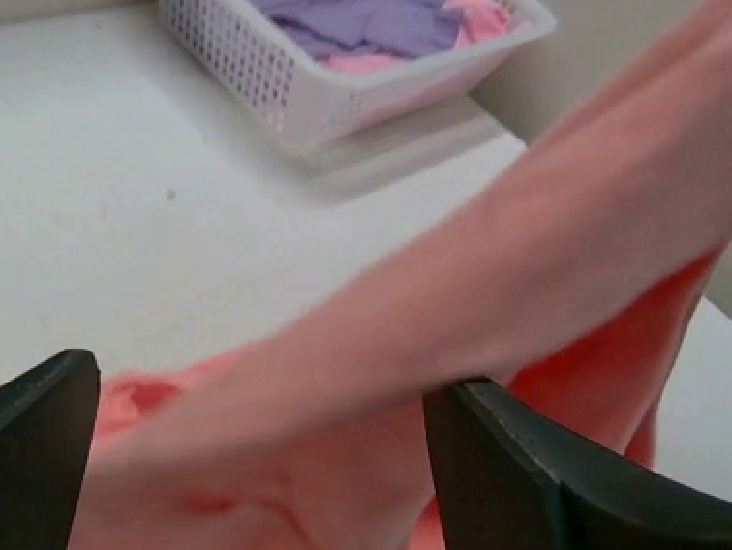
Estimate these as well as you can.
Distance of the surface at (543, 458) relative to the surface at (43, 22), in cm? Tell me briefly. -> About 63.8 cm apart.
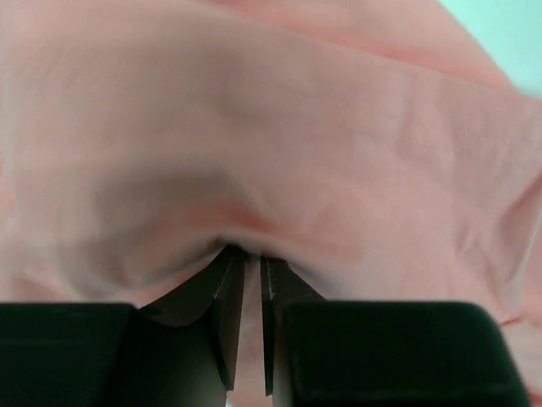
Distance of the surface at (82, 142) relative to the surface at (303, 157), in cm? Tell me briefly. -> About 7.9 cm apart.
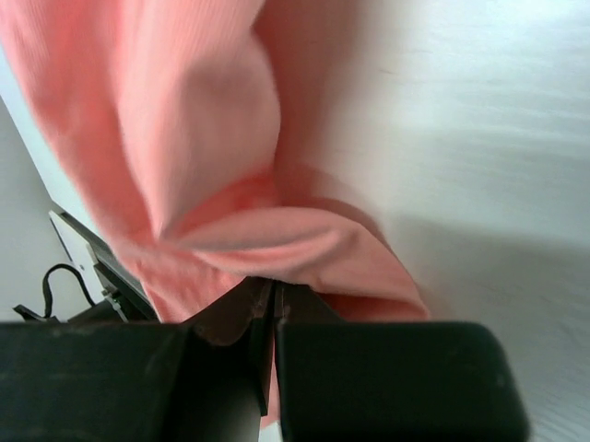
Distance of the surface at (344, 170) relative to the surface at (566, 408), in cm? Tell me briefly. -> About 8.3 cm apart.
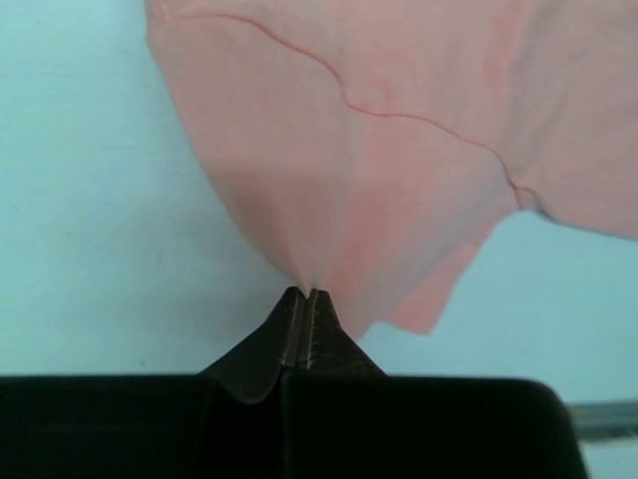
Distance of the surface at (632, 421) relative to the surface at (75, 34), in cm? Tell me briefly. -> About 42.9 cm apart.
